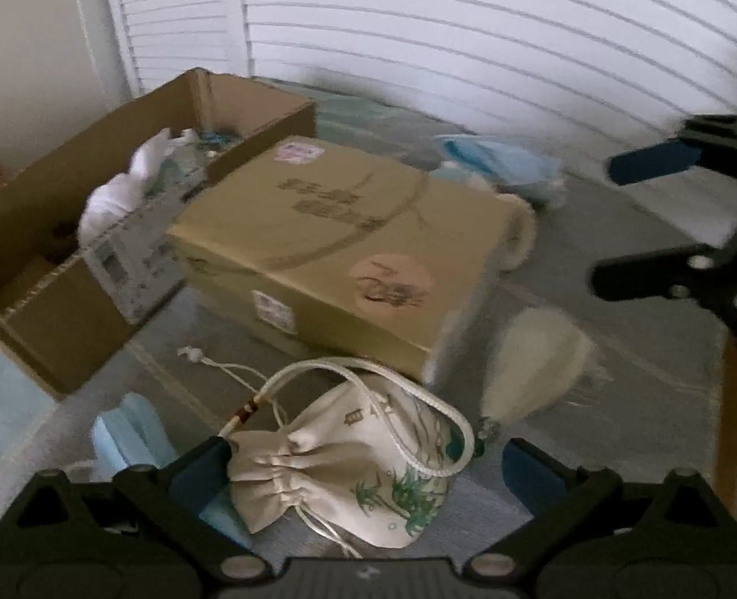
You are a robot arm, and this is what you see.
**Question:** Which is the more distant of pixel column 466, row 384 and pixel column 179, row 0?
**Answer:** Pixel column 179, row 0.

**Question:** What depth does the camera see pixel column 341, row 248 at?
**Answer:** About 161 mm.

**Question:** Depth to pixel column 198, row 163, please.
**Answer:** About 271 mm.

